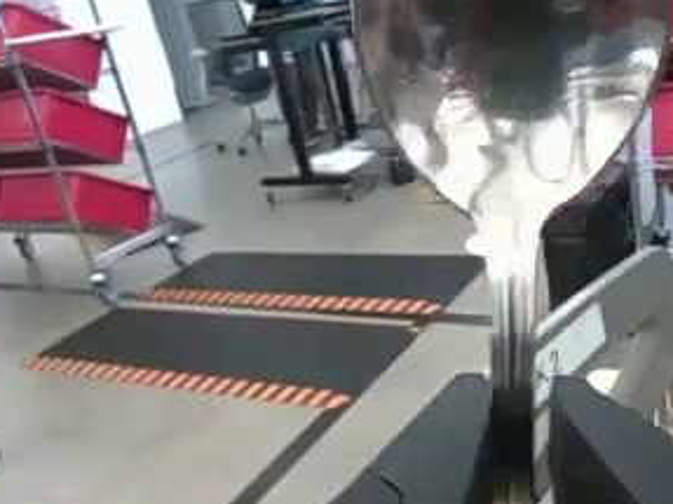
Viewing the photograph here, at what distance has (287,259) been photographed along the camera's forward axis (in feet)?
10.869

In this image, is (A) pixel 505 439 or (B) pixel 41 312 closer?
(A) pixel 505 439

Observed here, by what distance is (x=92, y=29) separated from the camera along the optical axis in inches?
124.66

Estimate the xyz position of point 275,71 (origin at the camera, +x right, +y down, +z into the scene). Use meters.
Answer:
(-0.285, -0.894, 3.894)

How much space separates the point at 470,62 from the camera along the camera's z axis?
0.113 meters

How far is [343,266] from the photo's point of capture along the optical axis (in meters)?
3.107

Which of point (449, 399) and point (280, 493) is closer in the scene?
point (449, 399)

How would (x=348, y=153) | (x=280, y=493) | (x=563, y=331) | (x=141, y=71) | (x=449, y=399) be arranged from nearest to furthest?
(x=449, y=399), (x=563, y=331), (x=280, y=493), (x=348, y=153), (x=141, y=71)

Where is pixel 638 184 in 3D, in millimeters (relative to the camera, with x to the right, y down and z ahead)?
(915, -208, 2197)

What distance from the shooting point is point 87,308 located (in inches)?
130.51

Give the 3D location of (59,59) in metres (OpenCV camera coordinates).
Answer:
(-1.034, -0.731, 3.115)

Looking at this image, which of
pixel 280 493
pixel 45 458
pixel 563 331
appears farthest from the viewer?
pixel 45 458

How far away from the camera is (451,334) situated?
236.6cm

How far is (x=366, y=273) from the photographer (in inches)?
117.15

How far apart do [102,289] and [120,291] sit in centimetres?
10.9

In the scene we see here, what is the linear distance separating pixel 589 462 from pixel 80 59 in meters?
3.351

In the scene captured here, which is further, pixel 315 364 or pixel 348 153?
pixel 348 153

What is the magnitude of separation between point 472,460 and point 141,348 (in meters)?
2.865

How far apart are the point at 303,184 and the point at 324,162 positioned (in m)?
0.162

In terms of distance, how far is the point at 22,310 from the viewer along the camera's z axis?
3.469 metres

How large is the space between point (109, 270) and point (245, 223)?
73.7 centimetres

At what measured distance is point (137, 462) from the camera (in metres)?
2.135

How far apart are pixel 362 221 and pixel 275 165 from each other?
130.3 cm
